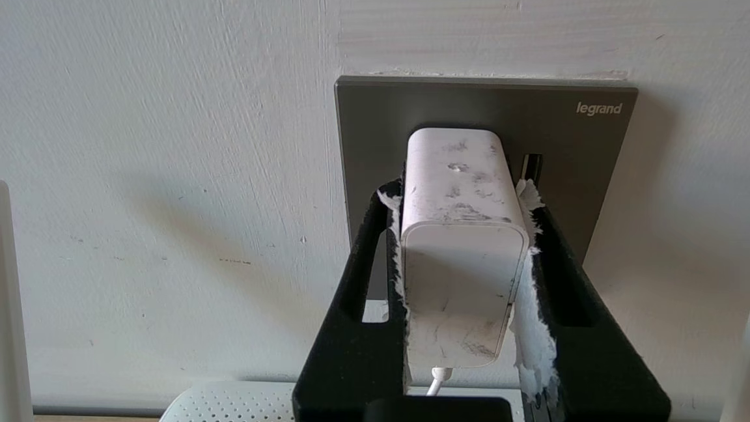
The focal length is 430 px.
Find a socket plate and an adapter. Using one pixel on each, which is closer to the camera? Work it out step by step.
Socket plate: pixel (586, 163), depth ≈ 14.4 cm
Adapter: pixel (459, 254), depth ≈ 10.0 cm
Depths: 10.0 < 14.4
Closer to the camera: adapter
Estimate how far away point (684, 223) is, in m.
0.168
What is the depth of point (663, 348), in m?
0.210
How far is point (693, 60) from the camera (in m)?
0.132
